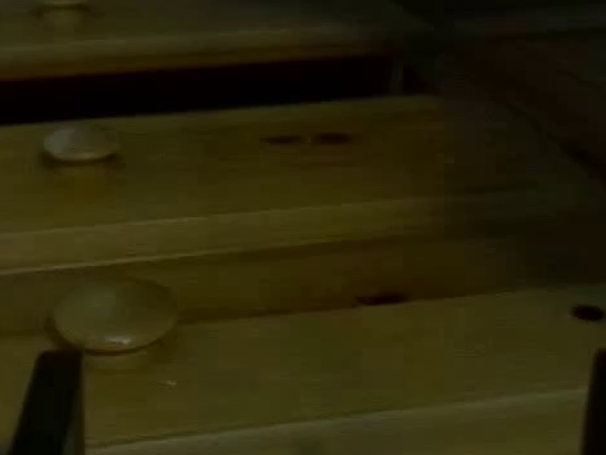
distance from camera to the spot at pixel (439, 208)? (Unit: inches) Just the number. -> 19.3
Tell me the depth offset from the spot at pixel (177, 315) to the spot at pixel (320, 139). (Unit: inches) Just the number. -> 9.1
Find the distance between the spot at pixel (320, 139) and the knob @ (116, 314). (Unit: inches) Just the number. -> 10.3
